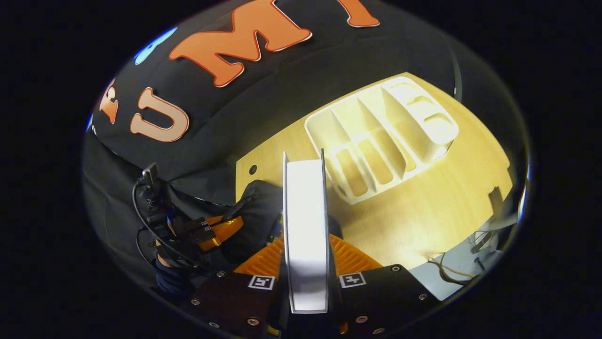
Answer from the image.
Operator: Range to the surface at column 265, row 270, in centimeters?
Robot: I'd say 8.1 cm.
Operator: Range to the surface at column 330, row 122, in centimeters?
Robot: I'd say 38.4 cm.
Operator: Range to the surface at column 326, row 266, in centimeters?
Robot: I'd say 9.7 cm.
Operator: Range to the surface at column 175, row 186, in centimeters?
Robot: I'd say 73.8 cm.
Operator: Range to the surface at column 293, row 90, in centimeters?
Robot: I'd say 48.1 cm.
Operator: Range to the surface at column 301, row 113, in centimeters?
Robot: I'd say 62.4 cm.
